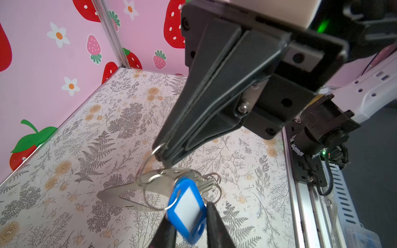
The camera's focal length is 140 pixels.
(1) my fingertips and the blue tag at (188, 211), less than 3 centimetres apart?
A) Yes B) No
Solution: A) Yes
